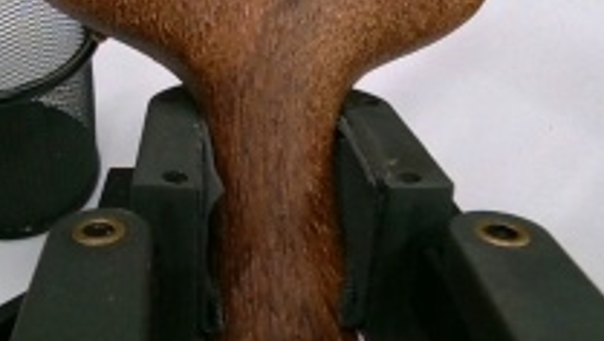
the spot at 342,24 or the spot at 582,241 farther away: the spot at 582,241
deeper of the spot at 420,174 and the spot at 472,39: the spot at 472,39
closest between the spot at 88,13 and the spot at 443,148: the spot at 88,13
